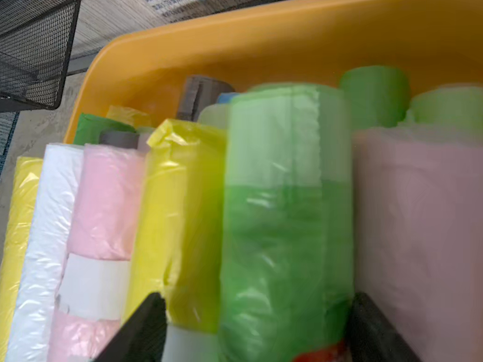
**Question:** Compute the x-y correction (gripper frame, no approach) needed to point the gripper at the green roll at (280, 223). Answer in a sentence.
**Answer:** The gripper should go 0.6 cm to the right and 2.5 cm up.

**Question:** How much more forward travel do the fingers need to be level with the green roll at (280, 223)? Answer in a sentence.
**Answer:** Along where the gripper points, the separation between its tips and the green roll at (280, 223) is 1.1 cm.

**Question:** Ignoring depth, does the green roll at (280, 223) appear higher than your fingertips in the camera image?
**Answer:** Yes.

